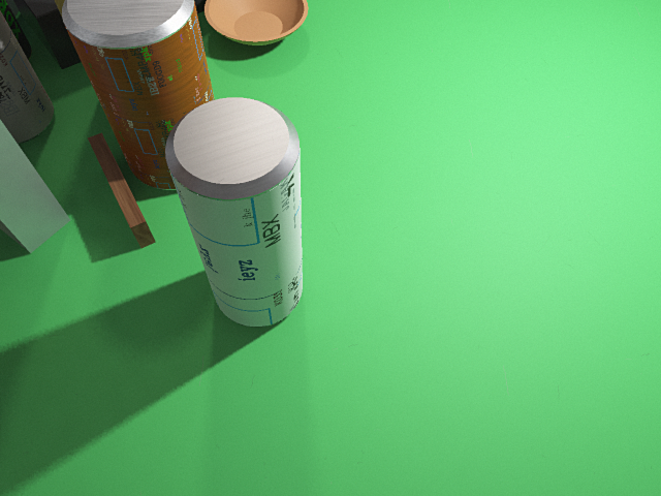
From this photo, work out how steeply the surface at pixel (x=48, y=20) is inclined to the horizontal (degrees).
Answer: 89°
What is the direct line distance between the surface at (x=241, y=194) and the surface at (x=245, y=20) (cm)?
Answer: 31cm
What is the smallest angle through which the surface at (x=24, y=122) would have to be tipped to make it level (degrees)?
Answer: 90°
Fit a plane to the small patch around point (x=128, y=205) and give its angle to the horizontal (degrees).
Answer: 0°
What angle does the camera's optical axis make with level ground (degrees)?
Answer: 59°
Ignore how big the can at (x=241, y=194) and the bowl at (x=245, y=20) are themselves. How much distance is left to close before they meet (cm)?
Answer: 17cm
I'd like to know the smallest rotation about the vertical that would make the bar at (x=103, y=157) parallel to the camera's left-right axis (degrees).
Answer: 59°
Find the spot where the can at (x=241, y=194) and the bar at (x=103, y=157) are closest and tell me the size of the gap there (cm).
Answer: 5cm
